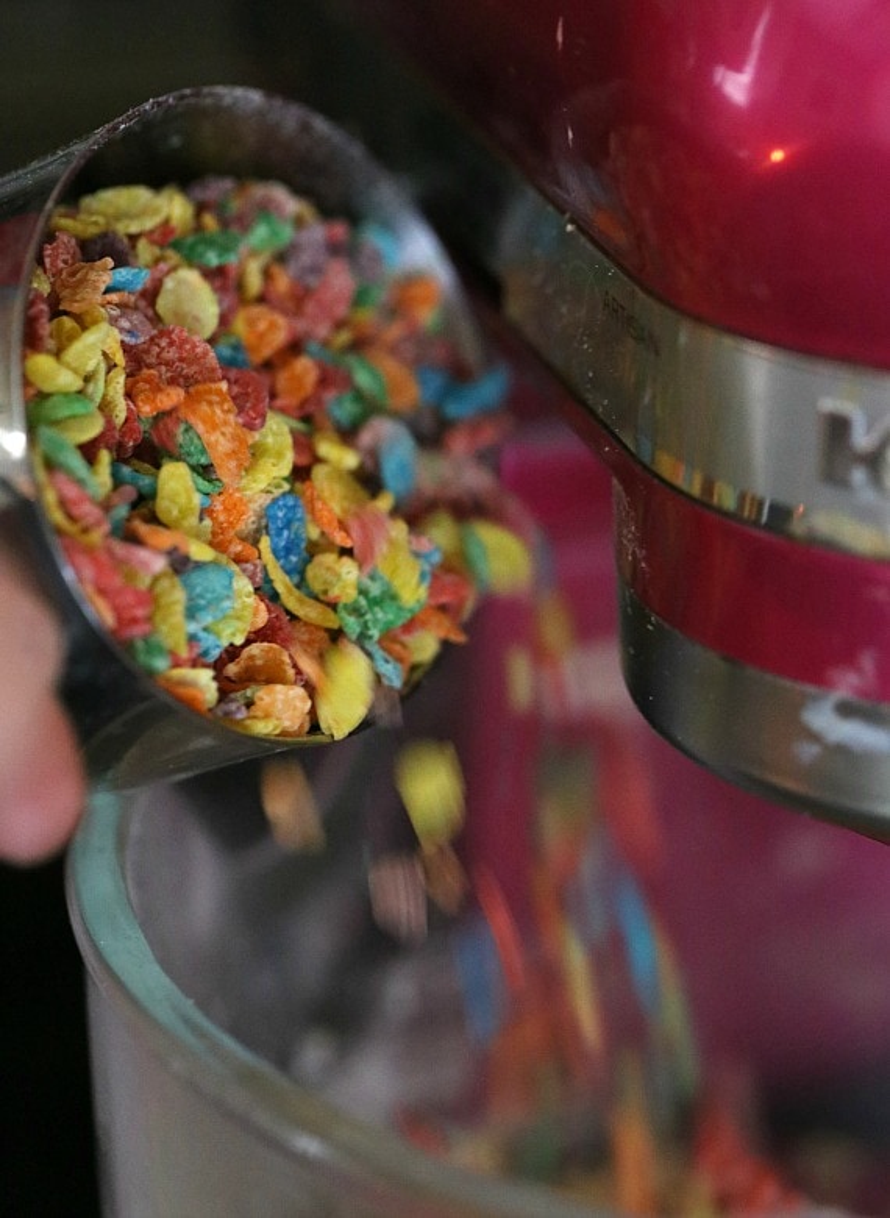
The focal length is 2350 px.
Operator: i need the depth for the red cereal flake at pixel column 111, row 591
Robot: 235 millimetres
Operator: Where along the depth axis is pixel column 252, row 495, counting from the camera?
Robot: 262 millimetres
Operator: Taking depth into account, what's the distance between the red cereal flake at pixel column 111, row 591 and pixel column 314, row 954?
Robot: 93 millimetres
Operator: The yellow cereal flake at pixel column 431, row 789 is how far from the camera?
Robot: 315 millimetres
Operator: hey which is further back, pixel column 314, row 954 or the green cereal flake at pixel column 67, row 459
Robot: pixel column 314, row 954
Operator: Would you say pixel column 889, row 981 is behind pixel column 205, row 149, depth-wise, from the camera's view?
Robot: yes
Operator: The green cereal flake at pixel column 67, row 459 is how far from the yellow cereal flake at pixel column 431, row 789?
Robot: 95 millimetres
